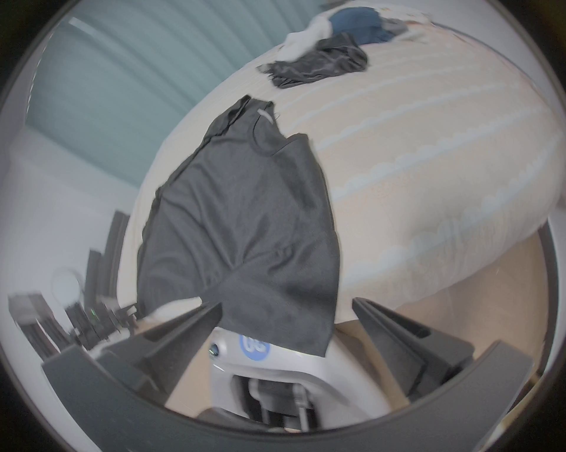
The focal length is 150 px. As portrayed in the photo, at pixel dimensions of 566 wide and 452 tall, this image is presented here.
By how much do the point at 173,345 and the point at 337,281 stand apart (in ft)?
0.394

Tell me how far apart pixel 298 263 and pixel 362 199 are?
84 millimetres

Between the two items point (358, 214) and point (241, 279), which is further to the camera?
point (241, 279)

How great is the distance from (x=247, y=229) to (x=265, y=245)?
35 millimetres

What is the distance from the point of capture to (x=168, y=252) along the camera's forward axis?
283 mm

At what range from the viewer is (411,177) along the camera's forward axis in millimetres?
113

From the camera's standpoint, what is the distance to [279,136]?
0.210m

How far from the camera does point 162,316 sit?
27.6 cm

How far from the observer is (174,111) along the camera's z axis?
114.8 centimetres

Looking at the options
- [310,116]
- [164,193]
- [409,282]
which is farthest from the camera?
[164,193]

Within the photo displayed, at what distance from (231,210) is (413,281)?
0.224m

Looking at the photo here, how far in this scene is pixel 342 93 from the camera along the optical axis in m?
0.191

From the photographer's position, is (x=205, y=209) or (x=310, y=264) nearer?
(x=310, y=264)

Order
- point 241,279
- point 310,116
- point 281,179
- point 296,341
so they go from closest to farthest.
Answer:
1. point 296,341
2. point 241,279
3. point 281,179
4. point 310,116

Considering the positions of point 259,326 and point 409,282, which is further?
point 259,326

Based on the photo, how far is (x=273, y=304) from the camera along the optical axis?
0.139 meters

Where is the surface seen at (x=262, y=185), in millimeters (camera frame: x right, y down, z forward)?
(-26, -54, 195)

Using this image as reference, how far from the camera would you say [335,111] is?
0.184 meters

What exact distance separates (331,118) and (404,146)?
10.9 centimetres

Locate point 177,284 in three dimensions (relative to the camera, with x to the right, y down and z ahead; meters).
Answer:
(-0.191, 0.105, 0.233)

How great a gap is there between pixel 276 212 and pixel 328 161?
8.3 cm

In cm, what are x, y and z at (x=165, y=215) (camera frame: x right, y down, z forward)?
(-32.5, -3.1, 36.0)

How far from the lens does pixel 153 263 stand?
315 millimetres
